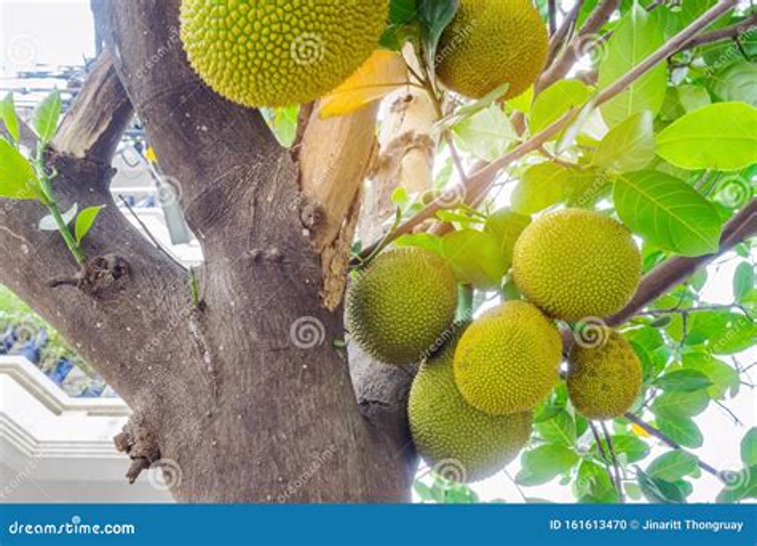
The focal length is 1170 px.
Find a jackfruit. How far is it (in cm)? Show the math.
Position in the image: (460, 425)
Endpoints: (416, 375), (500, 468)
Apparent size = √((500 − 416)² + (468 − 375)²) = 125 px
Real size ≈ 21.9 cm
Depth = focal length × real size / apparent size = 1170 × 21.9 / 125 = 205.0 cm
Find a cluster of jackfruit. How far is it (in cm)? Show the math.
Position in the image: (503, 337)
Endpoints: (388, 363), (634, 289)
Apparent size = √((634 − 388)² + (363 − 289)²) = 257 px
Real size ≈ 43.7 cm
Depth = focal length × real size / apparent size = 1170 × 43.7 / 257 = 198.9 cm
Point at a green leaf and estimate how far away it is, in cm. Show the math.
Position in the image: (625, 59)
Endpoints: (625, 118), (641, 7)
Apparent size = √((641 − 625)² + (118 − 7)²) = 112 px
Real size ≈ 17.7 cm
Depth = focal length × real size / apparent size = 1170 × 17.7 / 112 = 184.9 cm
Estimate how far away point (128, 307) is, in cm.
192.1
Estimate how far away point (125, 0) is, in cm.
201.5
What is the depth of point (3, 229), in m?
2.04
